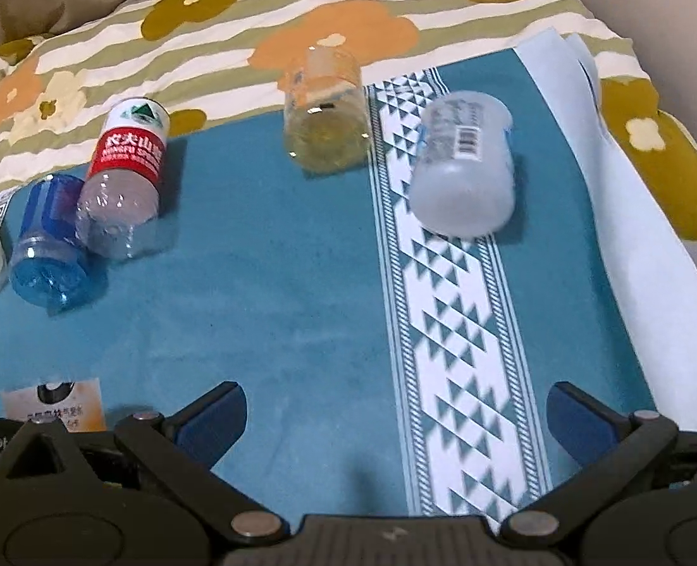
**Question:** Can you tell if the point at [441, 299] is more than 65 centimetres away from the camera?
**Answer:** no

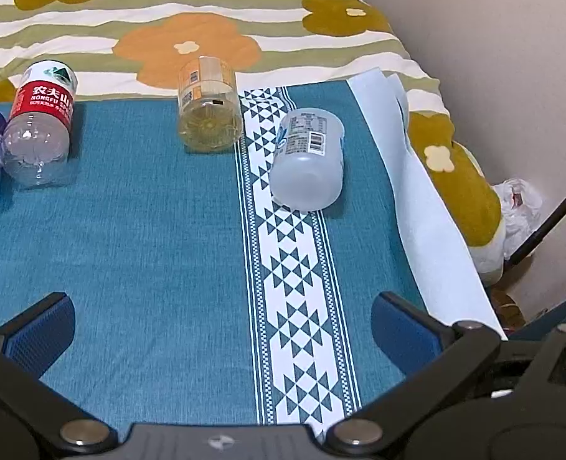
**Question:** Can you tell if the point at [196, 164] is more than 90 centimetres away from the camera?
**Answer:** no

